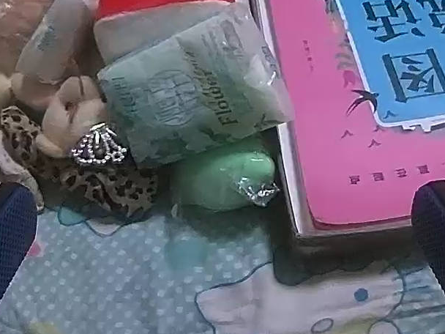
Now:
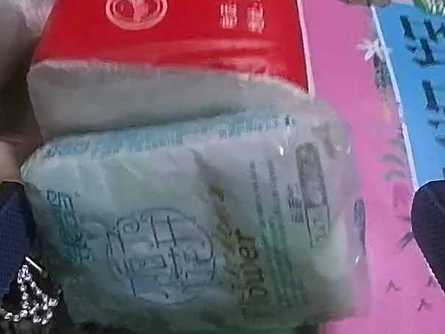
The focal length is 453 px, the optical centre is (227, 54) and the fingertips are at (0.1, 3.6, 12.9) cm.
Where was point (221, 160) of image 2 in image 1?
[188, 37]
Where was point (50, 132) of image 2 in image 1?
[108, 60]
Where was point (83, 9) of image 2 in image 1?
out of view
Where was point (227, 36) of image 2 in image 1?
out of view
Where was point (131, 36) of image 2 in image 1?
out of view
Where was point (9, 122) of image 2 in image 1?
[86, 65]
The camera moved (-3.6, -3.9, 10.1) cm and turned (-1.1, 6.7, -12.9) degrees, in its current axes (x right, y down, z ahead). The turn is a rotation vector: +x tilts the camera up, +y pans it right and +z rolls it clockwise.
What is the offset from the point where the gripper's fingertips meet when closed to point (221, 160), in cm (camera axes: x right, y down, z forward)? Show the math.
Same point in image 1: (188, 37)
Lens distortion: small
Without the rotation = (188, 37) rotated by (1.1, -6.7, 12.9) degrees = (140, 14)
Disparity in y = 14 - 160 = -146 px
Pixels from centre = 14 - 54 = -40 px
Depth = (focal length * move down - pixels from centre * move ahead) / disparity = (453 * (-3.9) - (-40) * 10.1) / (-146) = (-1766.7 - (-404)) / (-146) = -1362.7 / (-146) = 9.3 cm
Right of the camera = (x - centre x) * depth / focal length = (221 - 227) * 9.3 / 453 = -0.1 cm
Down from the camera = (y - centre y) * depth / focal length = (160 - 54) * 9.3 / 453 = 2.2 cm
From the fingertips = (right, down, depth) - fingertips = (-0.1, 2.2, 9.3) - (0.1, 3.6, 12.9) = (-0.2, -1.4, -3.6) cm
Is that point where the fingertips would close? no
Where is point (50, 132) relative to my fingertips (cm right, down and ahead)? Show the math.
Same point in image 1: (108, 60)
Lens distortion: noticeable, but triangulation still works here
Without the rotation = (108, 60) rotated by (1.1, -6.7, 12.9) degrees = (52, 18)
Disparity in y = 18 - 132 = -114 px
Pixels from centre = 18 - 54 = -36 px
Depth = (focal length * move down - pixels from centre * move ahead) / disparity = (453 * (-3.9) - (-36) * 10.1) / (-114) = (-1766.7 - (-363.6)) / (-114) = -1403.1 / (-114) = 12.3 cm
Right of the camera: about -5.2 cm
Down from the camera: about 2.3 cm
From the fingertips = (right, down, depth) - fingertips = (-5.2, 2.3, 12.3) - (0.1, 3.6, 12.9) = (-5.3, -1.3, -0.6) cm
Is that point where the fingertips would close? no
